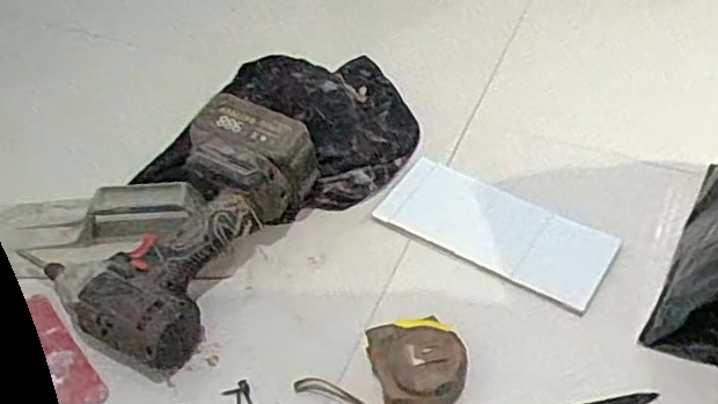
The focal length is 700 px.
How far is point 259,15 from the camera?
41.93 inches

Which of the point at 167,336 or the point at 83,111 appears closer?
the point at 167,336

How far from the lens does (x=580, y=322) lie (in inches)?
23.33

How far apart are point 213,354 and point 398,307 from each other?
0.540ft

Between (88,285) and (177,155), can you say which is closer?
(88,285)

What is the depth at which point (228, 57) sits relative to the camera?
1.016 meters

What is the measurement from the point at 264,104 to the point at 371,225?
0.155 meters

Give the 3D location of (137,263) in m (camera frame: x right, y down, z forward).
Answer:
(-0.187, 0.052, 0.593)

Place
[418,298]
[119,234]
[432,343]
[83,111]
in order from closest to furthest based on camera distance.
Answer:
[432,343], [418,298], [119,234], [83,111]

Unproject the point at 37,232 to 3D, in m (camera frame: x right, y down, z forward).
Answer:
(-0.315, 0.030, 0.689)

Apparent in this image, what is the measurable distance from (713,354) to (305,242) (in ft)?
1.180

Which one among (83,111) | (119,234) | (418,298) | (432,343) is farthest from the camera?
(83,111)

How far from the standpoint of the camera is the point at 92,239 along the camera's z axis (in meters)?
0.677

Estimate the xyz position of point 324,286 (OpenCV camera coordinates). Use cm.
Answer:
(-3.1, 7.7, 63.8)

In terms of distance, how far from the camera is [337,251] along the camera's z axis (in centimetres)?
65.9

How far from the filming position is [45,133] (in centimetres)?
103.8

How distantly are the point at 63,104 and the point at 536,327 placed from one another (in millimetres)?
732

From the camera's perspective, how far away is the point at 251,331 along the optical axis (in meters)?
0.605

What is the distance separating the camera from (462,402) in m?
0.553

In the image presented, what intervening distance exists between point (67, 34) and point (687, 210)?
767 millimetres

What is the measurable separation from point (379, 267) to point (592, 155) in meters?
0.274

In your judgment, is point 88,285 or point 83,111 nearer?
point 88,285

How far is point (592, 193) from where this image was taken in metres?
0.693
